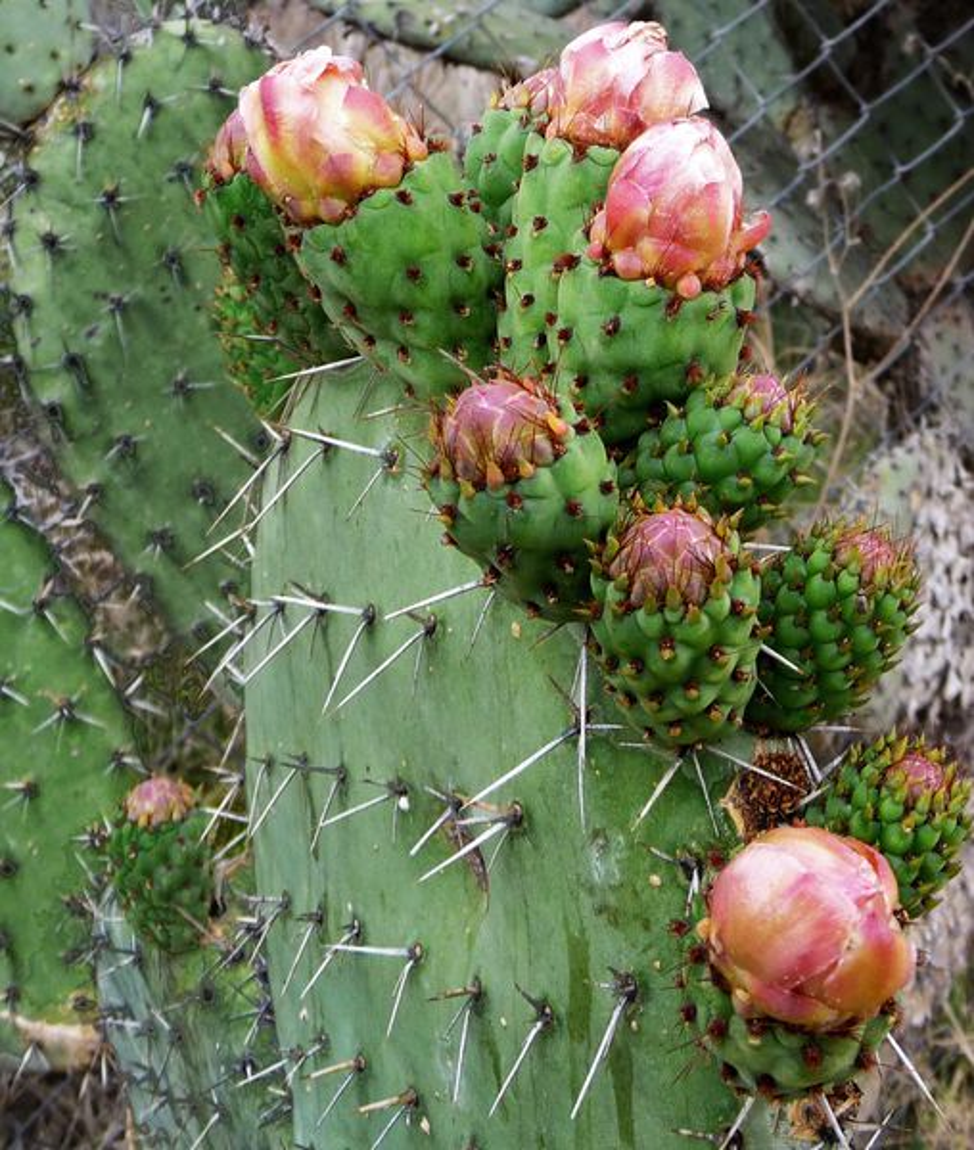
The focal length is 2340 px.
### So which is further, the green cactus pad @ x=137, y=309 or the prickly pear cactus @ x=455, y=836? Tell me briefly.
That's the green cactus pad.

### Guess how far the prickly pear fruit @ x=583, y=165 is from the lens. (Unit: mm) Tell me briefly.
Approximately 496 millimetres.

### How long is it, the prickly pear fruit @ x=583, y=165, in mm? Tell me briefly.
Roughly 77 millimetres at its longest.

